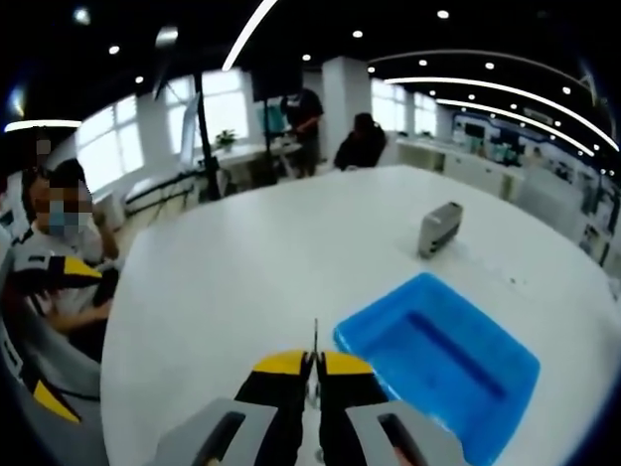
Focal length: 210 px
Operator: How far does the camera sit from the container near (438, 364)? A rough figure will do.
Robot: ~15cm
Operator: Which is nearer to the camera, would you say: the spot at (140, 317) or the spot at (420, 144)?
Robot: the spot at (140, 317)
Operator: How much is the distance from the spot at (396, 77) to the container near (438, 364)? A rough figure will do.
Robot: ~559cm
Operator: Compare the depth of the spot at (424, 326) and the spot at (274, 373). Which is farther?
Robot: the spot at (424, 326)
